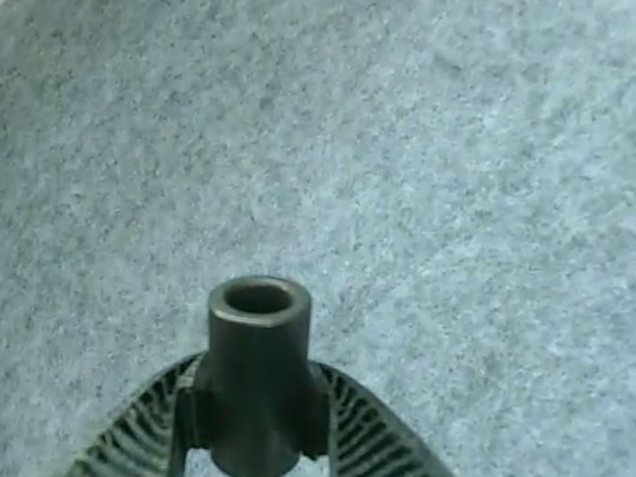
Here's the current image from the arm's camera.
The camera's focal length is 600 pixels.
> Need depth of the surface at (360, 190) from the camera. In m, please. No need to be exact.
Approx. 0.22m
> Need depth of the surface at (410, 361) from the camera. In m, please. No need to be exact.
Approx. 0.19m
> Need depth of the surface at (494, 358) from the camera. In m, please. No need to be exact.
Approx. 0.18m
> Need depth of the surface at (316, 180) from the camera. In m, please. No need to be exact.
Approx. 0.23m
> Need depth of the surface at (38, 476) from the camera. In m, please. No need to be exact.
Approx. 0.23m
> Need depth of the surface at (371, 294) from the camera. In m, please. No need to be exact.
Approx. 0.20m
